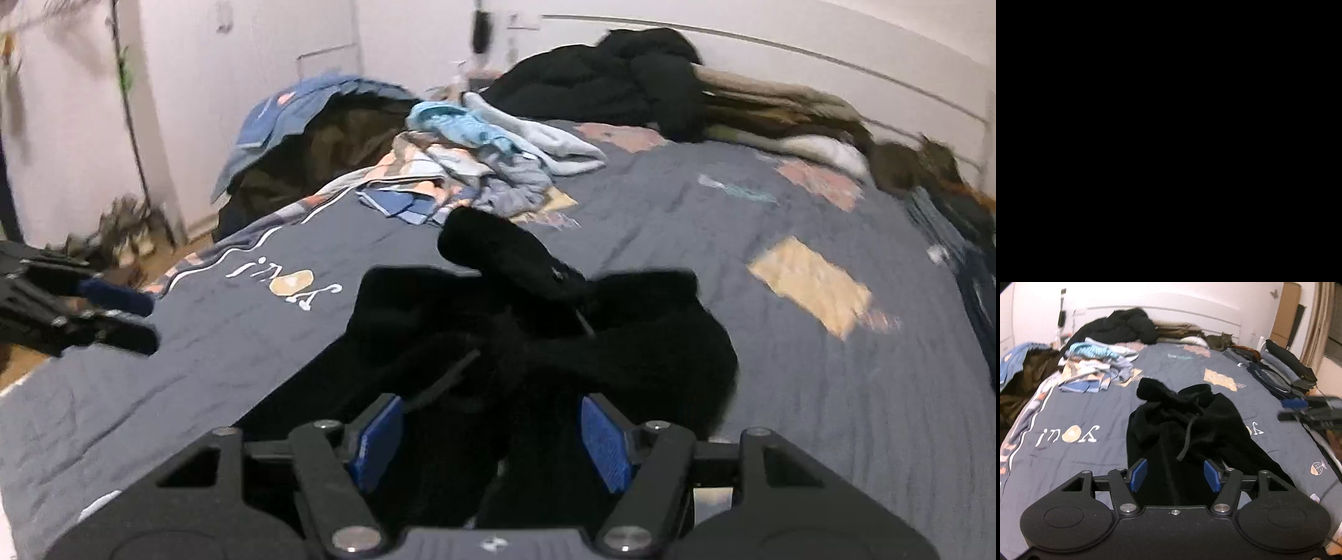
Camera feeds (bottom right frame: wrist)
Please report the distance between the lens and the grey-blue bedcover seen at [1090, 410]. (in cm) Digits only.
47
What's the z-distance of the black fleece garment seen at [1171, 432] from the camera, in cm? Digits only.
44
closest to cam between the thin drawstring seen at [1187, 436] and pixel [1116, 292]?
thin drawstring seen at [1187, 436]
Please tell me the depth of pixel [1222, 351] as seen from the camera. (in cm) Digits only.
139
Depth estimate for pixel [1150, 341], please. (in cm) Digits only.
113
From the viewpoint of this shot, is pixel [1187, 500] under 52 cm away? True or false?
true
